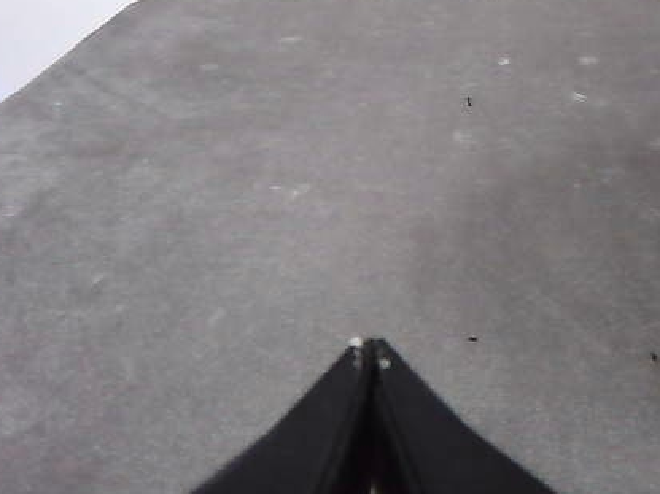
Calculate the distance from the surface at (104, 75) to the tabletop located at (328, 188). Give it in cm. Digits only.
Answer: 27
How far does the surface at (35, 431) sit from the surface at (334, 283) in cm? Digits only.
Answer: 14
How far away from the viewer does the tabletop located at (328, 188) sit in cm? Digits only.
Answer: 42
